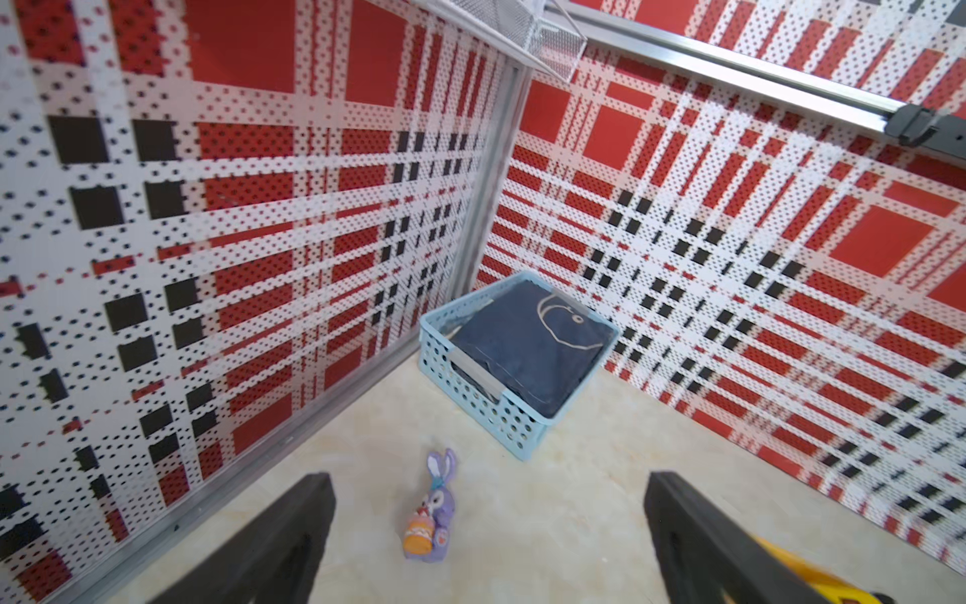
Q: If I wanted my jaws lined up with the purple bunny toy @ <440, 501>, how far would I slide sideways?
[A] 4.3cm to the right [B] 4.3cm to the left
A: B
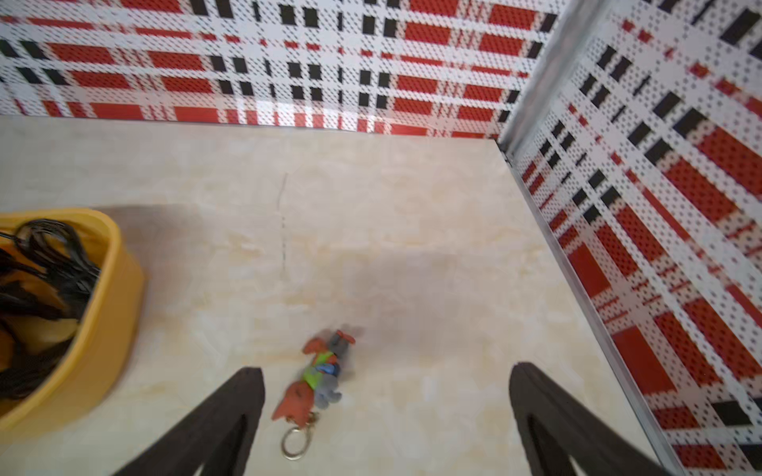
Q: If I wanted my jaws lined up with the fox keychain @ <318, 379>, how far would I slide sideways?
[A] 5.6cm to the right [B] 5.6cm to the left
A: B
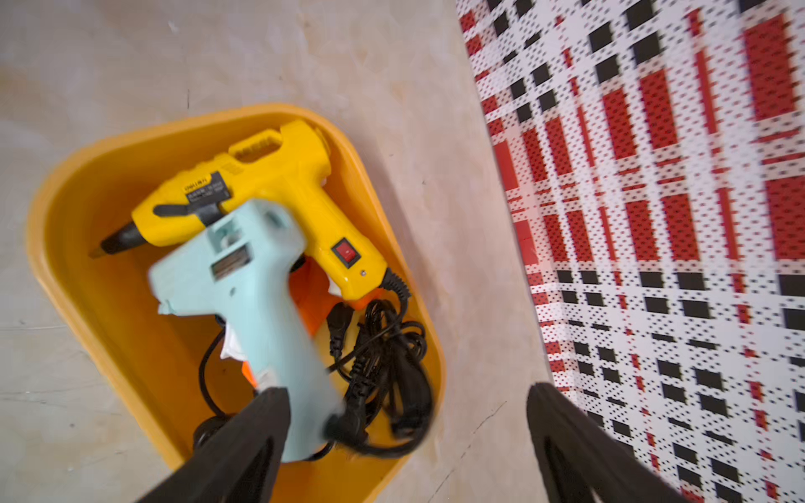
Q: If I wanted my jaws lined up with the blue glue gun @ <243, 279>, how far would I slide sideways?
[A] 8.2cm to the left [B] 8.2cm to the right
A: A
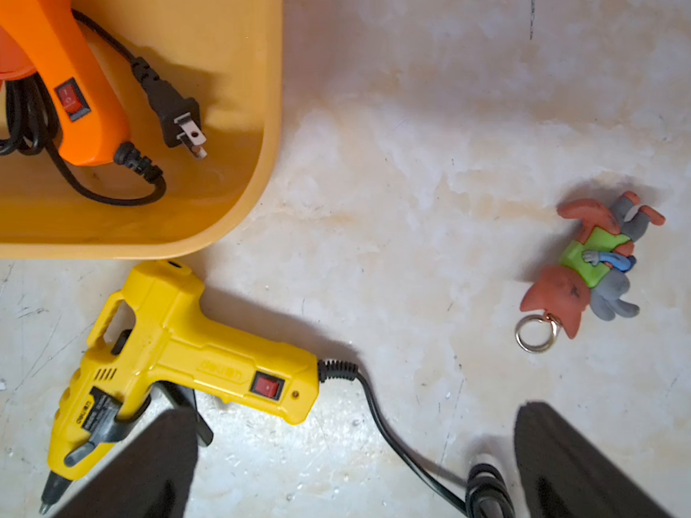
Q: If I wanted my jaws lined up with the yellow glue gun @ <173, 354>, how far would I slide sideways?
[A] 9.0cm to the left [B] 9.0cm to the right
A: A
